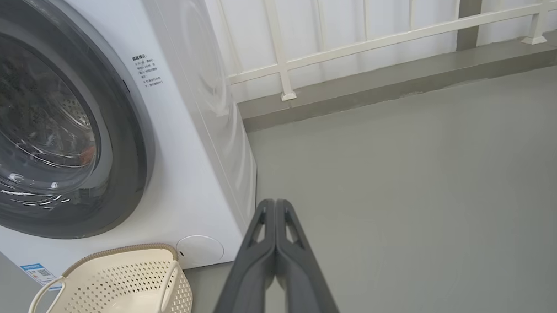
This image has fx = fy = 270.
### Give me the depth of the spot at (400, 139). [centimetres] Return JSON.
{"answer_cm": 90.8}

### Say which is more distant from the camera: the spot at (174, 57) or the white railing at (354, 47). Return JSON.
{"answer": "white railing at (354, 47)"}

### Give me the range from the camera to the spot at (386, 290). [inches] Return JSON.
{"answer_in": 19.5}

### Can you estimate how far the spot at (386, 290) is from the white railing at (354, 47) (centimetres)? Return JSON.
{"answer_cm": 96.2}

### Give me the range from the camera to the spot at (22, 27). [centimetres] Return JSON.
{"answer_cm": 32.5}

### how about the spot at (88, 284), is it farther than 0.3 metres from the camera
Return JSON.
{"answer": true}

